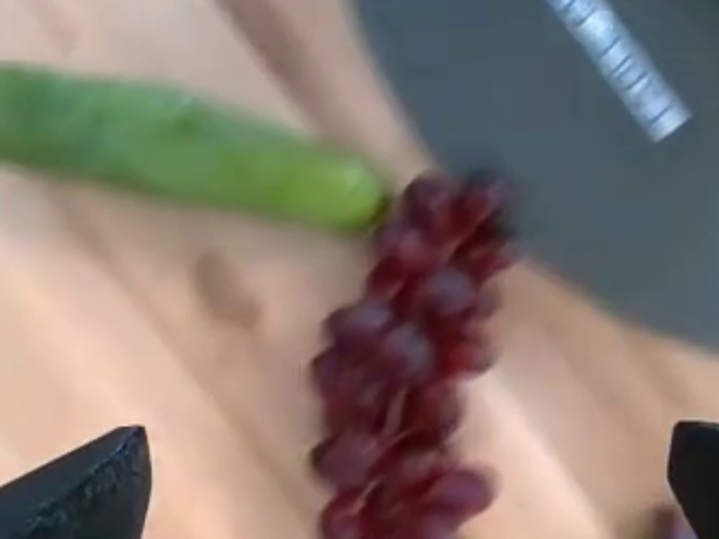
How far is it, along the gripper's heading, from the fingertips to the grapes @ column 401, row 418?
11.7cm

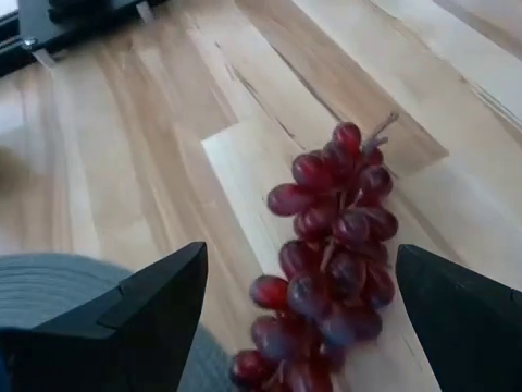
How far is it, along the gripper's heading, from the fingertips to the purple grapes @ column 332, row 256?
4.3cm

